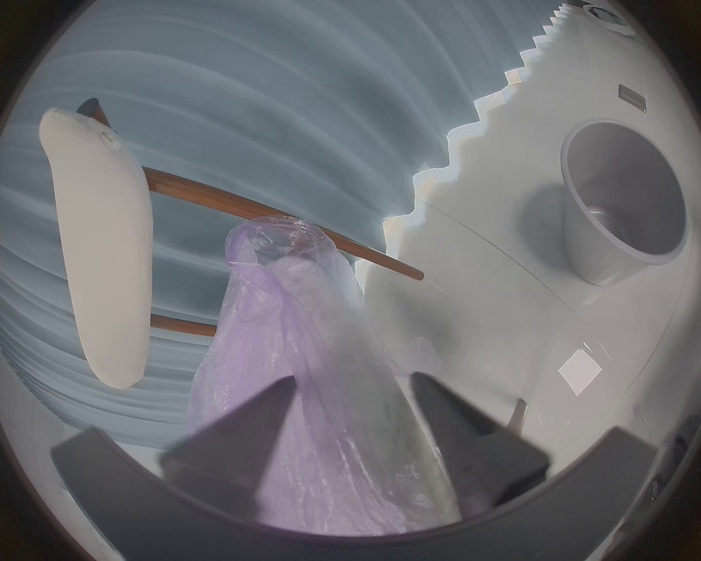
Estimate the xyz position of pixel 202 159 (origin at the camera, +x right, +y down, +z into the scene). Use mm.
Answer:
(-280, -230, 258)

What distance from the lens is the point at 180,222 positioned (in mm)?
331

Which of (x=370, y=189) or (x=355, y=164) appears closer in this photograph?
(x=355, y=164)

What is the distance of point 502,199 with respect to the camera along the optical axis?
0.376 m

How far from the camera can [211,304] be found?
451 millimetres

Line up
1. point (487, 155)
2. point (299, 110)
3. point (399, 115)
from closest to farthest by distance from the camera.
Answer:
point (299, 110)
point (399, 115)
point (487, 155)

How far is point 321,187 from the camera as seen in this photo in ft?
1.399

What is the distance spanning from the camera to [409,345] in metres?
0.489

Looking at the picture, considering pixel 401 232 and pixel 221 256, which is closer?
pixel 221 256

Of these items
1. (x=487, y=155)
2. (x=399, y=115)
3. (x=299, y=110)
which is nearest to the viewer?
(x=299, y=110)

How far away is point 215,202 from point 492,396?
22.92 inches

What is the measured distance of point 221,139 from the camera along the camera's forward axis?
10.82 inches

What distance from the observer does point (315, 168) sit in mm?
398

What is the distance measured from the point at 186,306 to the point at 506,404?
801mm

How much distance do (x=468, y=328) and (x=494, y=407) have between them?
188 millimetres

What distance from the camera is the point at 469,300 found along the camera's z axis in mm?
402

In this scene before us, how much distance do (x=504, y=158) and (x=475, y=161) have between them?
88mm

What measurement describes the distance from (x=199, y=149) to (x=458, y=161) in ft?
2.263

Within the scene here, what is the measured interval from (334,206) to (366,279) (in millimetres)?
307

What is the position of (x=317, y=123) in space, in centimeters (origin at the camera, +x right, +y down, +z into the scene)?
(-6.4, -30.1, 29.3)

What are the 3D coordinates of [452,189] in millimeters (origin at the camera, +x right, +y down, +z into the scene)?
(309, -278, 494)

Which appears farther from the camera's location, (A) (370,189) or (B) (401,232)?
(B) (401,232)

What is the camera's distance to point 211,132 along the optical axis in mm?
259
